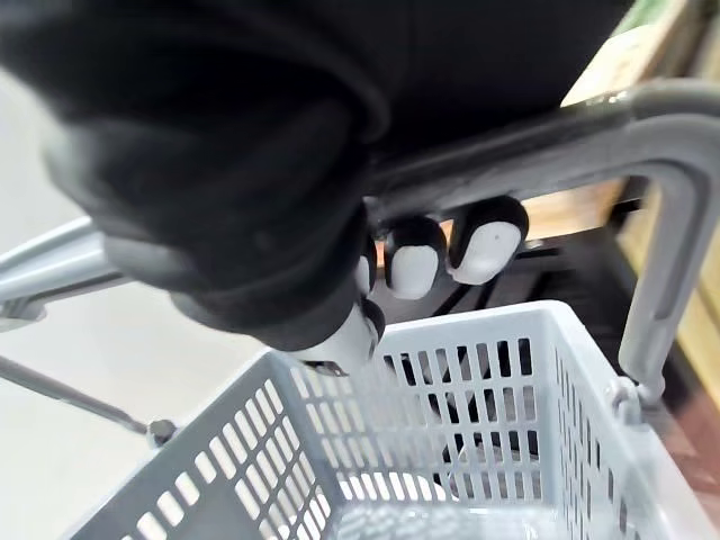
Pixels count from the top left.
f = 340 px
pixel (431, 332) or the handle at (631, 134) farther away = Pixel (431, 332).
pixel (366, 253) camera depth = 8.5 centimetres.
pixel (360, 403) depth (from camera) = 32.6 centimetres.
